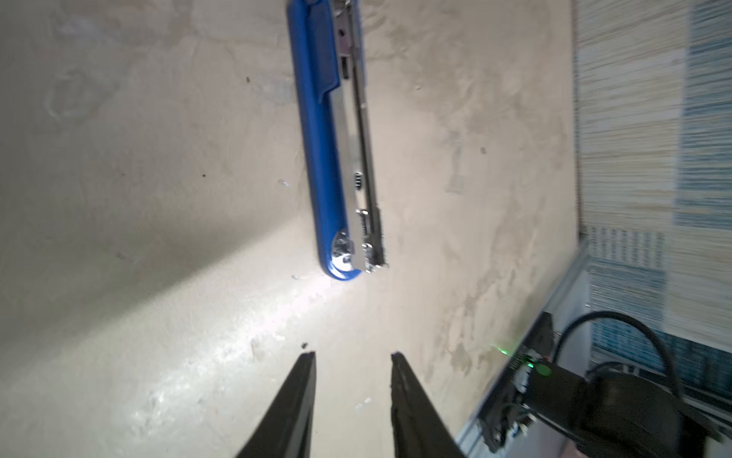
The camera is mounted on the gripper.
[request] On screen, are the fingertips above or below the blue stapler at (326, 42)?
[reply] below
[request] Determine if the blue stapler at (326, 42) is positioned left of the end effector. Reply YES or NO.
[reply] YES
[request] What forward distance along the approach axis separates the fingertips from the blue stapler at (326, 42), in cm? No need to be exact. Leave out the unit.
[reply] 9
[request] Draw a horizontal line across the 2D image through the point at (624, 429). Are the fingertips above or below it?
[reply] above
